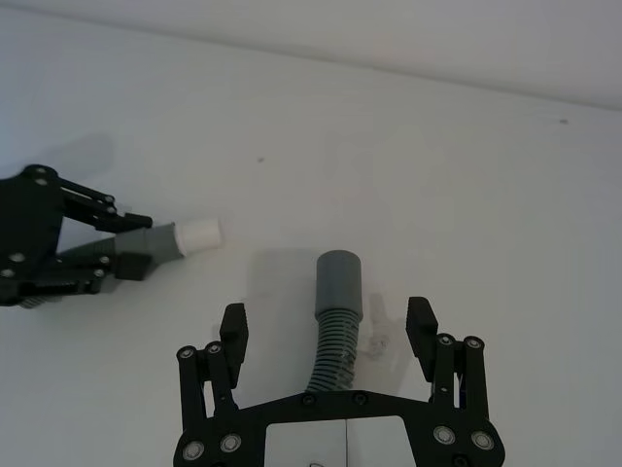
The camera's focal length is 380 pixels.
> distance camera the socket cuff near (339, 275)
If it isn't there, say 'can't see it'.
9.4 inches
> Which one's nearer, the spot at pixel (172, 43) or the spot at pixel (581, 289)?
The spot at pixel (581, 289)
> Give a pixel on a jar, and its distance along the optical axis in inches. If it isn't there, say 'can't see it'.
can't see it
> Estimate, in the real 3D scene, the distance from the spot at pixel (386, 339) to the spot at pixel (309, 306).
2.2 inches
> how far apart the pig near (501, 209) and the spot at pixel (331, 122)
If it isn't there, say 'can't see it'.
can't see it
